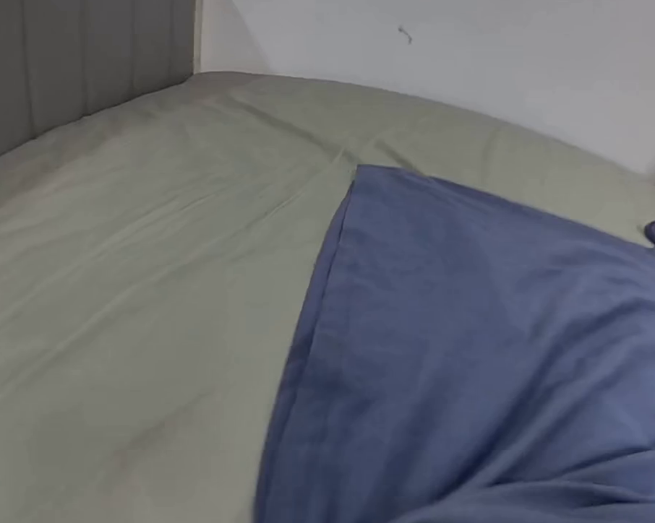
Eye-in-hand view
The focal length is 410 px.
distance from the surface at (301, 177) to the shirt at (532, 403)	34.6 cm
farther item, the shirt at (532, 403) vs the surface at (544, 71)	the surface at (544, 71)
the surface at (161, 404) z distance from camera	20.1 cm
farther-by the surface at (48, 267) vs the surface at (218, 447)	11.3 cm
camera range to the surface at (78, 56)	67.7 cm
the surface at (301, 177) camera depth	47.1 cm
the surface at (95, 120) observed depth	67.6 cm
